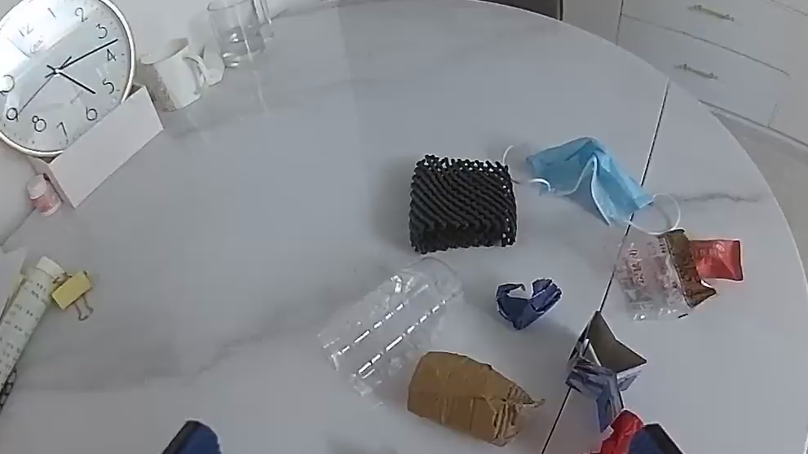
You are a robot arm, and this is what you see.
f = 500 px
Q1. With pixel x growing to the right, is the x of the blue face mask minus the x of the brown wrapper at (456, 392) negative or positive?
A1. Positive.

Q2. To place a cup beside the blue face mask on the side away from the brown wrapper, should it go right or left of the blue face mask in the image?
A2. Right.

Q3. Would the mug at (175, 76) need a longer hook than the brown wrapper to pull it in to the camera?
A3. Yes.

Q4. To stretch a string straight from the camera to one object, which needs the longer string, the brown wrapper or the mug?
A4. The mug.

